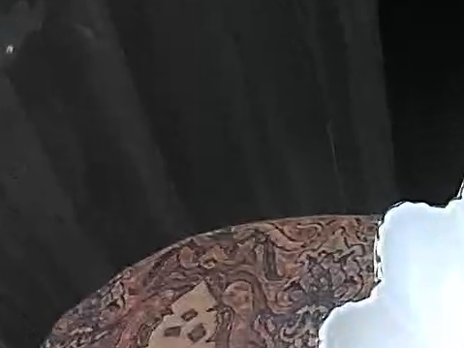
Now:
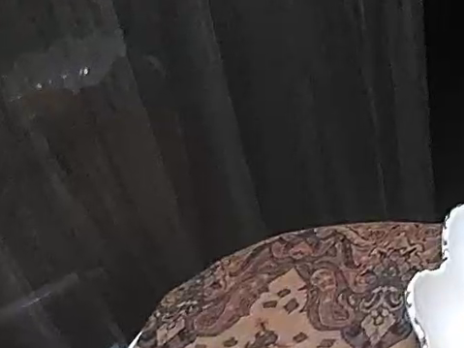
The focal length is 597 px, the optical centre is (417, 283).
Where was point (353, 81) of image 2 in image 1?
[290, 40]
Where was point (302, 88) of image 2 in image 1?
[225, 52]
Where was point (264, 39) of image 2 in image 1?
out of view
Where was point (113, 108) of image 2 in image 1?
out of view
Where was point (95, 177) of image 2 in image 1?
out of view
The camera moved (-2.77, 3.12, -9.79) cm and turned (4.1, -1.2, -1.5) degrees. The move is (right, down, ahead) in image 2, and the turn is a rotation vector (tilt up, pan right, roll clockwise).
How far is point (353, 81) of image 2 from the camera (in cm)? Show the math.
Match in image 1: (290, 40)
Lens distortion: too large to triangulate
Depth: about 59.0 cm
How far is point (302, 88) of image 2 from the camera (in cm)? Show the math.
Match in image 1: (225, 52)
Lens distortion: too large to triangulate
Depth: about 53.3 cm
